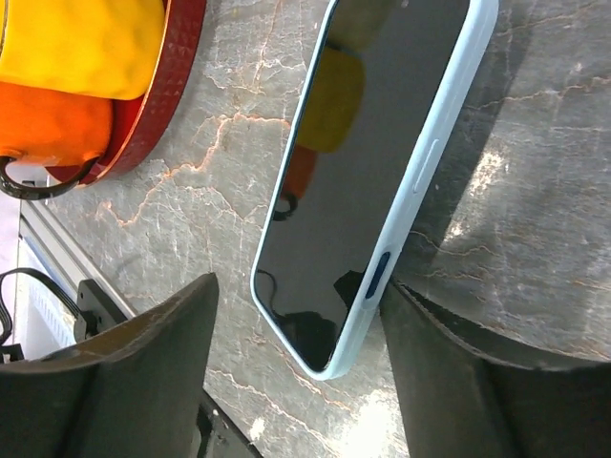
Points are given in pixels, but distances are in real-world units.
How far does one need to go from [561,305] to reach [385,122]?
0.082 metres

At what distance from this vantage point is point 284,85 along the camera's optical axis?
0.610 ft

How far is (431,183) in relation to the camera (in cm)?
14.4

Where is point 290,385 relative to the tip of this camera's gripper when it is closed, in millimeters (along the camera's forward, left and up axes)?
(49, 5, -62)

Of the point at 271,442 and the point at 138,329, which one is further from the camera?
the point at 271,442

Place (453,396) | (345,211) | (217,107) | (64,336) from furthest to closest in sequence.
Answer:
(64,336) > (217,107) > (345,211) > (453,396)

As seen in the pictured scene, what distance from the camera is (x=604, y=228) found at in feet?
0.365

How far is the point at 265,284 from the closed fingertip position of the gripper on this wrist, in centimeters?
3.0

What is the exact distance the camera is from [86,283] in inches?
13.27

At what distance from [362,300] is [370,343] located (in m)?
0.047

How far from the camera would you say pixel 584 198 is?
114mm

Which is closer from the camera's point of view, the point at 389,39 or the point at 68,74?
the point at 389,39

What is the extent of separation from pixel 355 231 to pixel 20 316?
0.557m

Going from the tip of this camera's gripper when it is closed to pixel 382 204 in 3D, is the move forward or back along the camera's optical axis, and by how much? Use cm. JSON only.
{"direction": "back", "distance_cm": 2.9}

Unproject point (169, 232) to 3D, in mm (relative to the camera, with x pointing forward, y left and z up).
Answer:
(261, 94, -2)

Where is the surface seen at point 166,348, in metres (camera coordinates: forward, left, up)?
(0.090, 0.033, -0.029)

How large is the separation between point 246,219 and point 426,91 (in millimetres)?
127

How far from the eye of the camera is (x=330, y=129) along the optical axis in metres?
0.141

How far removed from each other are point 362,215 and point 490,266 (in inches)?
1.98

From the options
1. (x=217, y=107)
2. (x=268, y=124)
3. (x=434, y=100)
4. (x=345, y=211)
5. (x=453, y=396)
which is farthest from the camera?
(x=217, y=107)

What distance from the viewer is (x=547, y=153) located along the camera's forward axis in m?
0.119

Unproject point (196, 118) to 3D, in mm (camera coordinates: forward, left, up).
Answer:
(233, 67, 69)

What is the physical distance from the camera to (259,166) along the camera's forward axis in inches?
7.92

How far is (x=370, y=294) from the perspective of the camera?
12.8 cm

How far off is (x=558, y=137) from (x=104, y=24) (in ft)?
0.744

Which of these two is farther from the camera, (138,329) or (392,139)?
(392,139)

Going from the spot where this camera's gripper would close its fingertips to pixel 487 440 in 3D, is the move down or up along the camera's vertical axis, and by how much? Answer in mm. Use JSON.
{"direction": "down", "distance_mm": 17}
